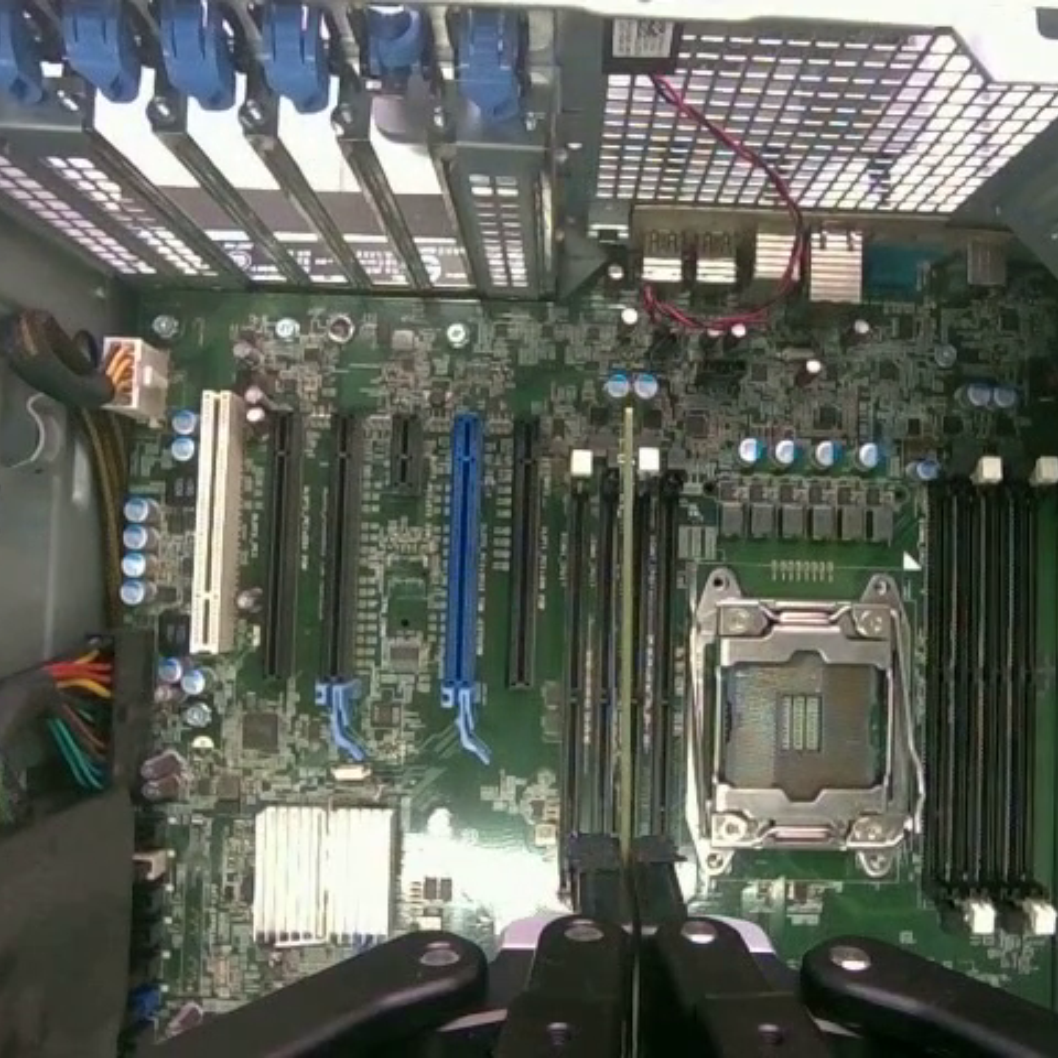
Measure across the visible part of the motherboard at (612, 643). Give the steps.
Real size: about 30.3 cm
Opposite edges: (163, 659), (1053, 629)
Apparent size = sqrt((1053 - 163)^2 + (659 - 629)^2) = 891 px
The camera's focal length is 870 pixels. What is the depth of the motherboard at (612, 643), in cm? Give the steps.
Distance = focal length * real size / apparent size = 870 * 30.3 / 891 = 29.6 cm
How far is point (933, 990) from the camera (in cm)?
8.7
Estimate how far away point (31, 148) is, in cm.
20.0
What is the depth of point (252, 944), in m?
0.288
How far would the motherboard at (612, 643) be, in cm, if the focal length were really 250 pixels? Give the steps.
Distance = focal length * real size / apparent size = 250 * 30.3 / 891 = 8.5 cm
